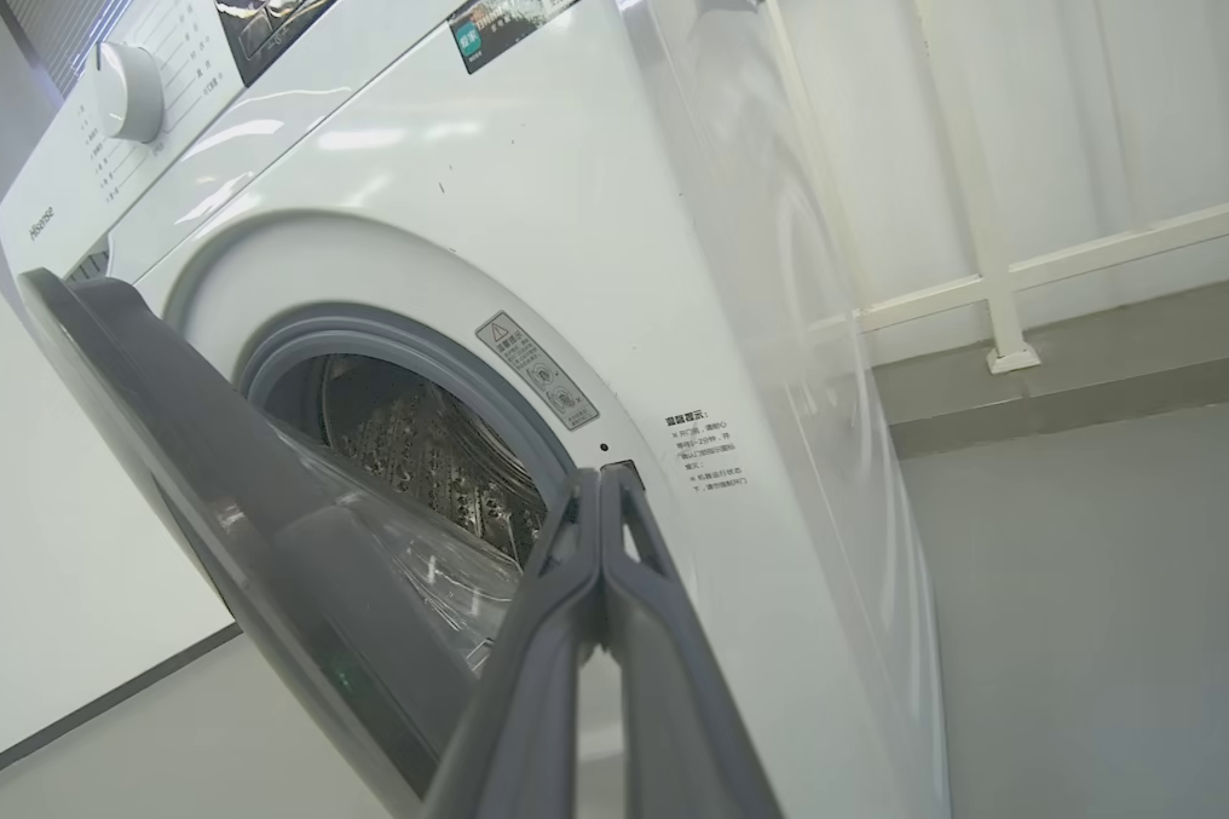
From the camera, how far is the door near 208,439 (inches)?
6.9 inches
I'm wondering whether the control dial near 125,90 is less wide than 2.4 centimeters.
nope
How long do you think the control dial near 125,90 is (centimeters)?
5.1 centimeters
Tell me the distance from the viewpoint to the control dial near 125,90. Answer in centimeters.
32.0 centimeters
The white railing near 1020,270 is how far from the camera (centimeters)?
82.1 centimeters
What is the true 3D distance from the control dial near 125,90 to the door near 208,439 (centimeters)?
27.1 centimeters
